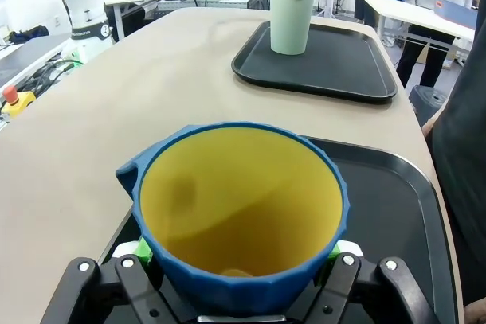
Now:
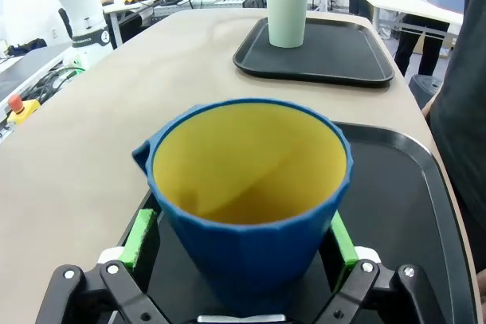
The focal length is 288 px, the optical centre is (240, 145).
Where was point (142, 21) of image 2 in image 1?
[145, 14]
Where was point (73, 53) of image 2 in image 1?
[72, 46]
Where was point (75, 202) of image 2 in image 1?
[59, 210]
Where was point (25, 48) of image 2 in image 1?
[27, 35]
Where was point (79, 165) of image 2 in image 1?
[65, 170]
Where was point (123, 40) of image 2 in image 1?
[125, 34]
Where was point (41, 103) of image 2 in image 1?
[36, 95]
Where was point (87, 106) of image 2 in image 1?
[78, 105]
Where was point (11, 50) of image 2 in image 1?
[12, 36]
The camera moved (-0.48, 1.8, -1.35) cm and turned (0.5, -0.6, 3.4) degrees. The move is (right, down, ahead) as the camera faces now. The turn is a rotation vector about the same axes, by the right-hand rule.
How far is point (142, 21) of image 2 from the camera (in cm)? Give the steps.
In image 1: (145, 14)
Lens distortion: too large to triangulate
Estimated depth ≈ 217.5 cm
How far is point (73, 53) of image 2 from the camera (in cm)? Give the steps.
In image 1: (72, 46)
Lens distortion: too large to triangulate
Estimated depth ≈ 74.4 cm
